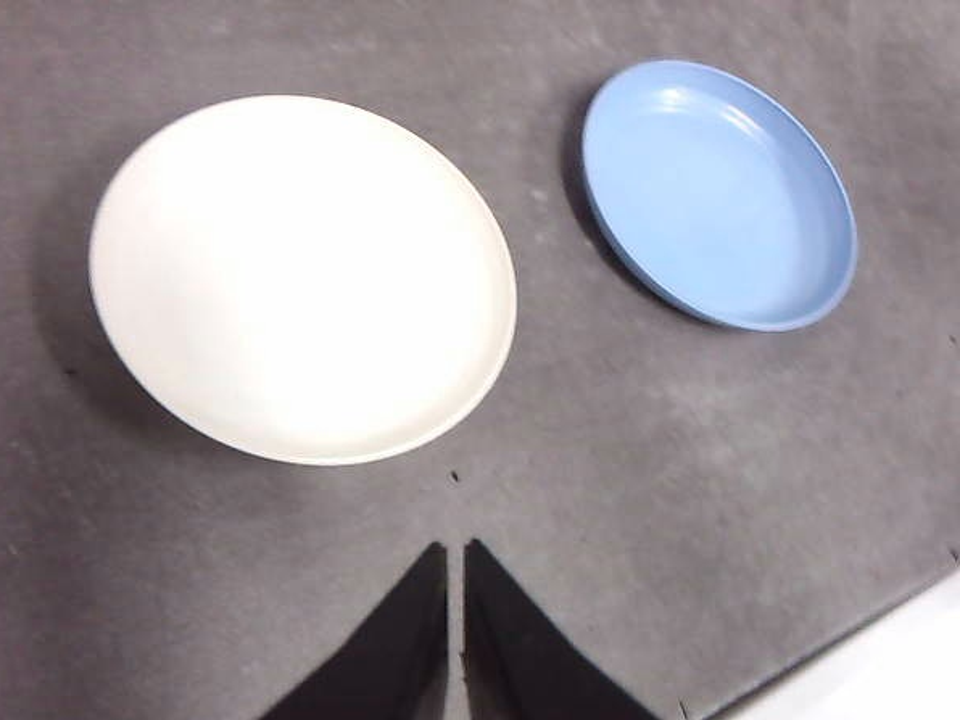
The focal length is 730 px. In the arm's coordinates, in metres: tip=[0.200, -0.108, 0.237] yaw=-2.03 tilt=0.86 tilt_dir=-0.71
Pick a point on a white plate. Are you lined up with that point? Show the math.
White plate: pixel (303, 282)
Going straight down, the gripper lands at: (319, 680)
Error right in the image: about -0.025 m
Error up in the image: about 0.191 m
Image right, in the arm's axes = (cos(yaw), sin(yaw)) = (cos(-2.03), sin(-2.03)) = (-0.443, -0.896)
Image up, in the arm's axes = (-sin(yaw), cos(yaw)) = (0.896, -0.443)
Move = error right * image right + error up * image up = -0.025 * (-0.443, -0.896) + 0.191 * (0.896, -0.443) = (0.182, -0.062) m
Target = tip + move = (0.200, -0.108) + (0.182, -0.062) = (0.382, -0.170) m
Distance to move = sqrt(0.182^2 + (-0.062)^2) = 0.192 m
Lined up (within 0.02 m)? 0.192 >= 0.02, so no
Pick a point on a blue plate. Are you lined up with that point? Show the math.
Blue plate: pixel (719, 197)
Going straight down, the gripper lands at: (319, 680)
Error right in the image: about 0.241 m
Error up in the image: about 0.308 m
Image right, in the arm's axes = (cos(yaw), sin(yaw)) = (cos(-2.03), sin(-2.03)) = (-0.443, -0.896)
Image up, in the arm's axes = (-sin(yaw), cos(yaw)) = (0.896, -0.443)
Move = error right * image right + error up * image up = 0.241 * (-0.443, -0.896) + 0.308 * (0.896, -0.443) = (0.169, -0.352) m
Target = tip + move = (0.200, -0.108) + (0.169, -0.352) = (0.369, -0.460) m
Distance to move = sqrt(0.169^2 + (-0.352)^2) = 0.390 m
Lined up (within 0.02 m)? 0.390 >= 0.02, so no
